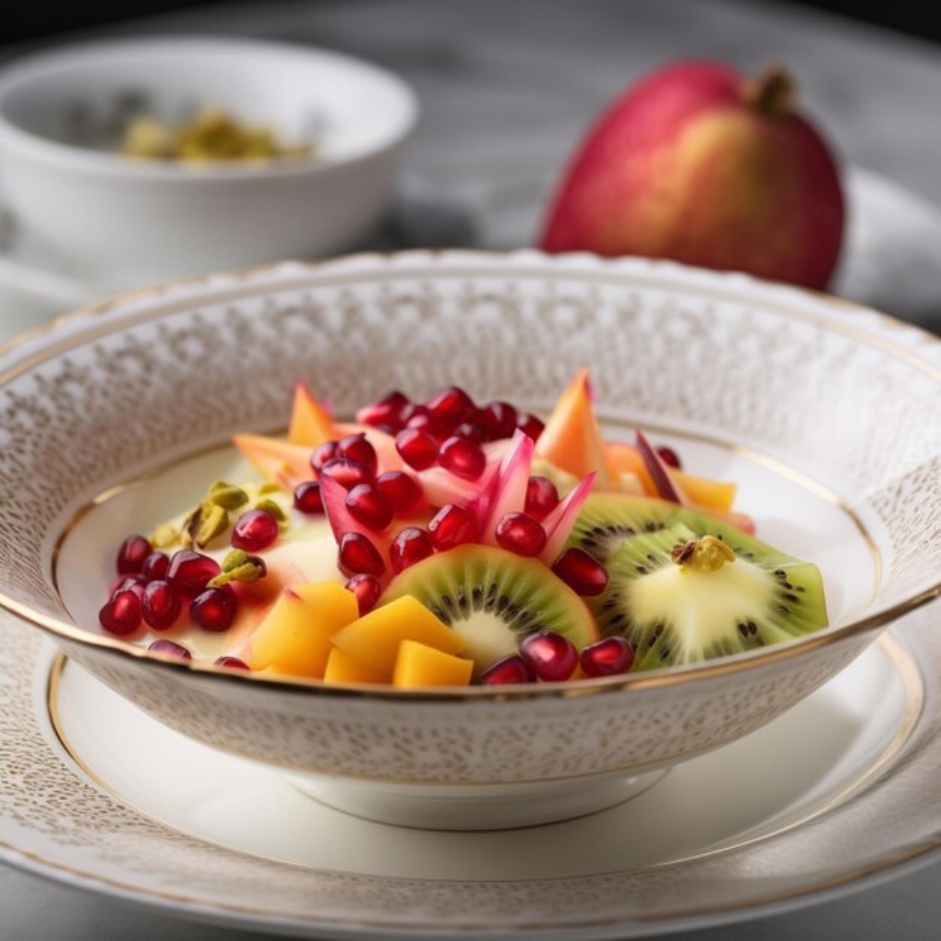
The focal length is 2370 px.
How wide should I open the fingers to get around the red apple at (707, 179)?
about 8.4 centimetres
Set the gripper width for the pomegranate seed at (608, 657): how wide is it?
about 0.7 centimetres
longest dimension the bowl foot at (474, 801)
about 6.9 centimetres
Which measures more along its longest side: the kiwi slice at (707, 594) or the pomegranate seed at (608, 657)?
the kiwi slice
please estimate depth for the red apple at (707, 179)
about 73.1 centimetres
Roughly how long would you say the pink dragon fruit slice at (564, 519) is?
about 2.0 centimetres
